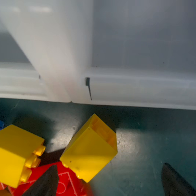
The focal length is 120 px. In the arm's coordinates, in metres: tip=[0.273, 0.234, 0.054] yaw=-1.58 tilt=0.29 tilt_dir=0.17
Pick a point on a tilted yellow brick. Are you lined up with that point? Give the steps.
Tilted yellow brick: at (88, 149)
Going straight down, the gripper lands at: (105, 166)
Offset right in the picture ≈ -0.013 m
Offset up in the picture ≈ 0.013 m
Picture right, in the arm's axes = (cos(yaw), sin(yaw)) = (cos(-1.58), sin(-1.58)) = (-0.009, -1.000)
Picture up, in the arm's axes = (-sin(yaw), cos(yaw)) = (1.000, -0.009)
Move = offset right × picture right + offset up × picture up = -0.013 × (-0.009, -1.000) + 0.013 × (1.000, -0.009) = (0.013, 0.013) m
Goal = tip + move = (0.273, 0.234) + (0.013, 0.013) = (0.286, 0.247) m
Length of the move = √(0.013² + 0.013²) = 0.018 m
Lined up (within 0.02 m)? 0.018 < 0.02, so yes
